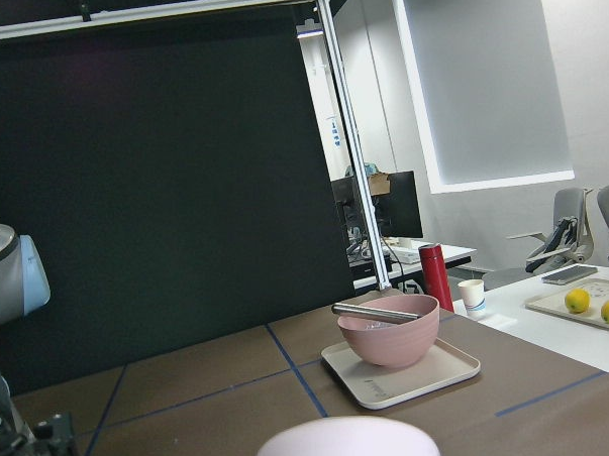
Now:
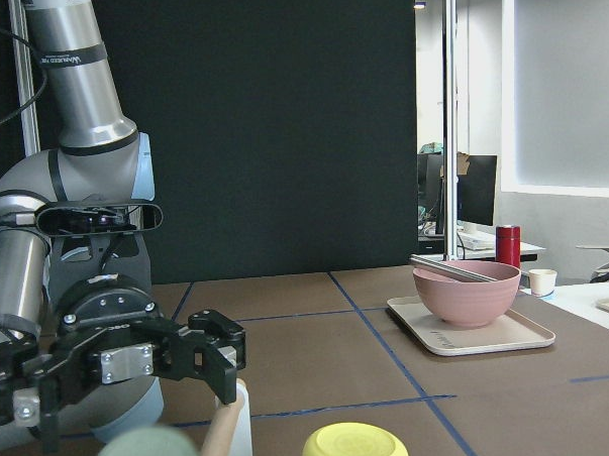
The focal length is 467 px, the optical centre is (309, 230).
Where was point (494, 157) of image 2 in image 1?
[411, 173]
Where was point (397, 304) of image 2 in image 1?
[332, 353]
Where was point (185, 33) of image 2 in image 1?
[72, 112]
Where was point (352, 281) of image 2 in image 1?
[290, 332]
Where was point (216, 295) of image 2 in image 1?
[150, 377]
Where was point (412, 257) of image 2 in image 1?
[336, 306]
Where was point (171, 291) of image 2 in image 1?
[100, 381]
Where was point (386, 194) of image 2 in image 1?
[309, 234]
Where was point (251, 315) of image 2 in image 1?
[186, 396]
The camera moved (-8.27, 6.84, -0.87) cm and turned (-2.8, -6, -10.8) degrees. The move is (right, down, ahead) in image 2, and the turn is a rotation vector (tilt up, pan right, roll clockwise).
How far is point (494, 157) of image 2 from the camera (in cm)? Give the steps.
In image 1: (411, 173)
Lens distortion: small
With the camera's turn undone = (411, 173) rotated by (2.8, 6, 10.8) degrees = (476, 173)
Parallax in x = 476 - 494 = -18 px
Pixels from centre = 476 - 309 = 167 px
Depth = (focal length * move right - pixels from centre * move ahead) / parallax = (467 * (-8.27) - 167 * (-0.87)) / (-18) = (-3862.09 - (-145.29)) / (-18) = -3716.8 / (-18) = 206.5 cm
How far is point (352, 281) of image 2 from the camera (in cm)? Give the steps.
In image 1: (290, 332)
Lens distortion: small
With the camera's turn undone = (290, 332) rotated by (2.8, 6, 10.8) degrees = (322, 308)
Parallax in x = 322 - 352 = -30 px
Pixels from centre = 322 - 309 = 13 px
Depth = (focal length * move right - pixels from centre * move ahead) / parallax = (467 * (-8.27) - 13 * (-0.87)) / (-30) = (-3862.09 - (-11.31)) / (-30) = -3850.78 / (-30) = 128.4 cm
